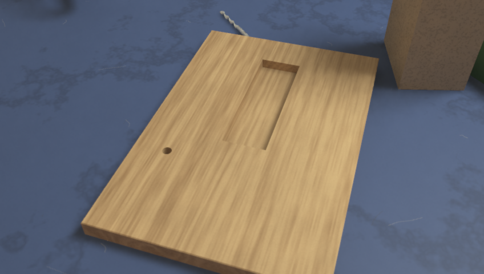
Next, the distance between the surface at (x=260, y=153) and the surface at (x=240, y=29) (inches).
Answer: 5.9 inches
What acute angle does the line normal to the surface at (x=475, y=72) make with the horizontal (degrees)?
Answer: 0 degrees
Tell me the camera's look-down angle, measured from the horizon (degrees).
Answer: 44 degrees
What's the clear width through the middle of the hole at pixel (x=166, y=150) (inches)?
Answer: 0.2 inches
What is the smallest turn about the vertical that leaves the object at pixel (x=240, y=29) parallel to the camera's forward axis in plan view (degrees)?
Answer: 28 degrees
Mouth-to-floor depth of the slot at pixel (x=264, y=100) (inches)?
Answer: 0.3 inches
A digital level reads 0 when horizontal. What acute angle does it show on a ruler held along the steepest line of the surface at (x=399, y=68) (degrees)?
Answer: 90 degrees
